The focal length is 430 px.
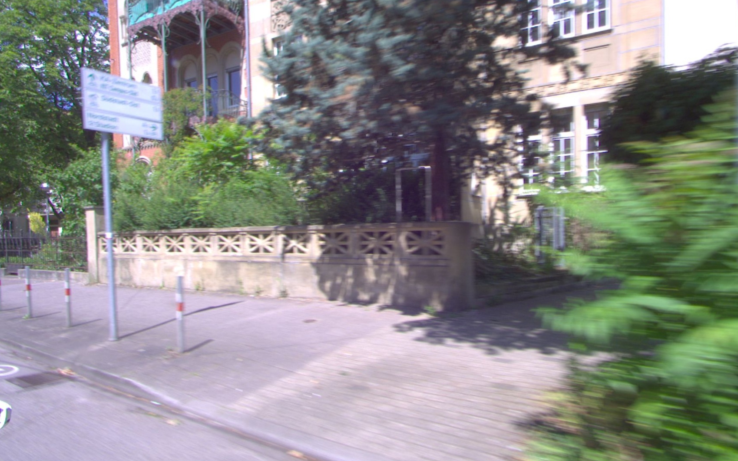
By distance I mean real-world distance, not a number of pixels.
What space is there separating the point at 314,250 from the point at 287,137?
2.34 metres

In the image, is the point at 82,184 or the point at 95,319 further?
the point at 82,184

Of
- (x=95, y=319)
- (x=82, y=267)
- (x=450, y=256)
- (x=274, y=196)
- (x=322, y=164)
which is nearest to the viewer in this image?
(x=450, y=256)

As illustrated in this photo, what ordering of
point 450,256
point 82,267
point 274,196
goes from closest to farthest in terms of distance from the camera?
point 450,256, point 274,196, point 82,267

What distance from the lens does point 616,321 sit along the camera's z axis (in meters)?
5.83

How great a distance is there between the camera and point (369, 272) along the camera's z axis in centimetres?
758

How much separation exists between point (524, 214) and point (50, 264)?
1466 centimetres

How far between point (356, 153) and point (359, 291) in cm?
244

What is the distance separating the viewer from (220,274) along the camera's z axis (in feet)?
31.4

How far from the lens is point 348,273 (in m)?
7.81

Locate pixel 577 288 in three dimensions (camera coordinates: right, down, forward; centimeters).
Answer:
(422, 113, 844)

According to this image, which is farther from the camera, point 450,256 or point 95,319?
point 95,319

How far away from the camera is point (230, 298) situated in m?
8.84

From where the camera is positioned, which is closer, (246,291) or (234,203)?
(246,291)

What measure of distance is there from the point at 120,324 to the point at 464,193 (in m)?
7.99

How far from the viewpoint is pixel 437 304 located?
22.3ft

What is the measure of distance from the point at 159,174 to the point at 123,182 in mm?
4319

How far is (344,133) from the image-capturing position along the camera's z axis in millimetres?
5585

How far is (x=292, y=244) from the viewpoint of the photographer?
27.9 ft

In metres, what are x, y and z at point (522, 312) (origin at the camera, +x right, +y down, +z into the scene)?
(2.40, 1.23, 6.54)

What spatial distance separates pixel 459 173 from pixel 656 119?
541cm

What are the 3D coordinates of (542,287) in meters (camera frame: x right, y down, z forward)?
(3.26, 1.03, 7.87)

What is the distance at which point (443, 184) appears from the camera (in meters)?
7.84
